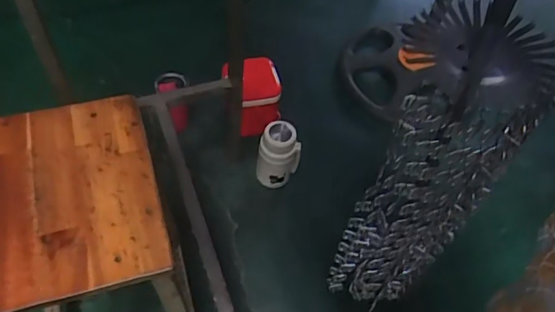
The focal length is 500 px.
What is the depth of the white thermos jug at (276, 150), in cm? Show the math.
Edge pixels: (283, 120), (275, 188)
Real size: about 18.6 cm
Size in the image = sqrt((283 - 275)^2 + (188 - 120)^2) = 68 px
Depth = focal length * real size / size in the image = 500 * 18.6 / 68 = 136.8 cm
